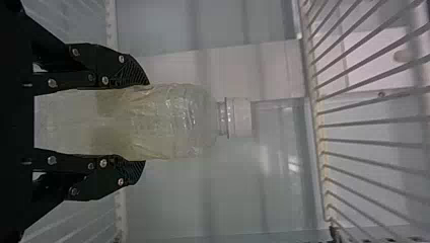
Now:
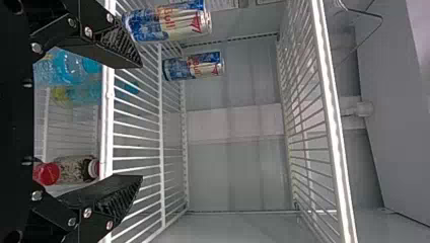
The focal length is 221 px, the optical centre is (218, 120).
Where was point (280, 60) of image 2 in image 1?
out of view
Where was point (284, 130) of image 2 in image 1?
[306, 88]
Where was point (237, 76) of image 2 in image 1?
out of view
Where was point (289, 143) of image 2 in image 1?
[317, 113]
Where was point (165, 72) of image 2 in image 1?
out of view
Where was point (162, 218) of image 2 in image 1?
out of view
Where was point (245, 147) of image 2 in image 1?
hidden
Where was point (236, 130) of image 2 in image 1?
[216, 91]
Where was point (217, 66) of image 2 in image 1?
out of view
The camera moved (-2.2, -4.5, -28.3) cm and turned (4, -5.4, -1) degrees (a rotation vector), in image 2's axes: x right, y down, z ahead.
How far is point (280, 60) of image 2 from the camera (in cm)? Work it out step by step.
In image 1: out of view, so can't triangulate
Estimated depth ~ 60.0 cm
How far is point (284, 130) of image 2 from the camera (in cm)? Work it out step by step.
In image 1: (306, 88)
Lens distortion: small
Without the rotation = (306, 88) rotated by (-4, 5.4, 1) degrees = (331, 104)
Disparity in x = 331 - 284 = 47 px
Pixels from centre = 331 - 218 = 113 px
Depth = (focal length * move right - pixels from centre * move ahead) / disparity = (221 * (-2.2) - 113 * (-28.3)) / 47 = (-486.2 - (-3197.9)) / 47 = 2711.7 / 47 = 57.7 cm
